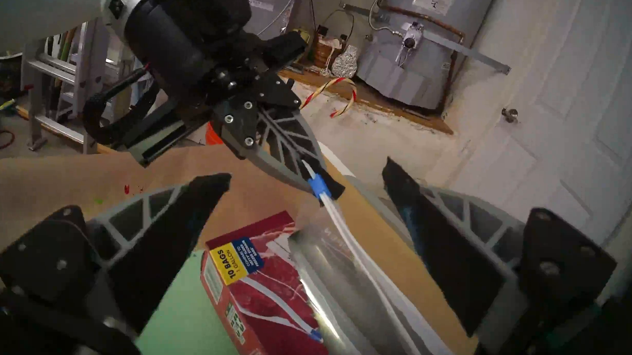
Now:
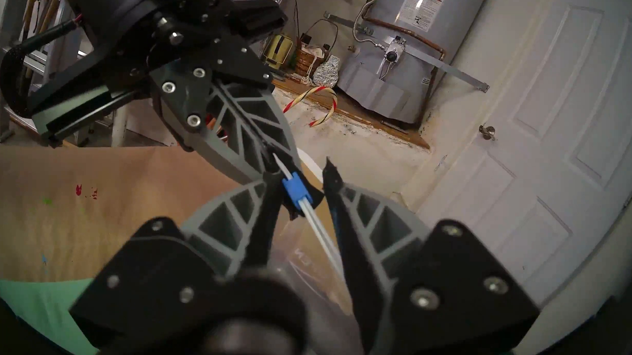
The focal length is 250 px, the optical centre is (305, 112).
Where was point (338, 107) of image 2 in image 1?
[358, 97]
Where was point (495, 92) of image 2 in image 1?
[517, 74]
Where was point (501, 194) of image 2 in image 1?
[525, 177]
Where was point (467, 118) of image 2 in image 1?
[489, 101]
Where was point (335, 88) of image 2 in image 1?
[354, 78]
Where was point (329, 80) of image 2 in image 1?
[348, 70]
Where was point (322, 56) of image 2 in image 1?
[340, 46]
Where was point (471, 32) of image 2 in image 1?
[490, 13]
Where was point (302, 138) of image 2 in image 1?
[323, 130]
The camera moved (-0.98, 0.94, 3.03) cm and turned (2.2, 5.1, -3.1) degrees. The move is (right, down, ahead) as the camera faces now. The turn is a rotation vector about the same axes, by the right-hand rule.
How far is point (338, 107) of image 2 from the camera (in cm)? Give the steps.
Match in image 1: (358, 97)
Lens distortion: small
Corrected for the turn = (358, 97) rotated by (-2.2, -5.1, 3.1) degrees = (336, 109)
Shift in x = 336 - 338 = -2 px, too small to triangulate
Estimated depth ≈ 134.5 cm
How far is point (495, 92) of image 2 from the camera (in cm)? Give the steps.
Match in image 1: (517, 74)
Lens distortion: too large to triangulate
Estimated depth ≈ 118.1 cm
